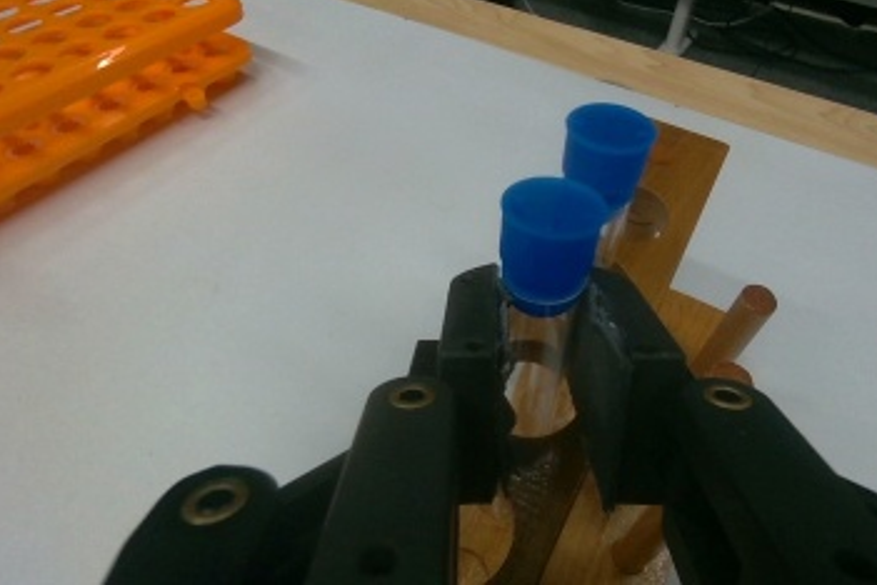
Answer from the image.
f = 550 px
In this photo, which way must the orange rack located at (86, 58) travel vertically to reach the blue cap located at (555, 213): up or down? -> down
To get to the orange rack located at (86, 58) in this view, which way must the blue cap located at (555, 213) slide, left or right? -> left
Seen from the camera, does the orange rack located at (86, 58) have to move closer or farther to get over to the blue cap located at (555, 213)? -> closer
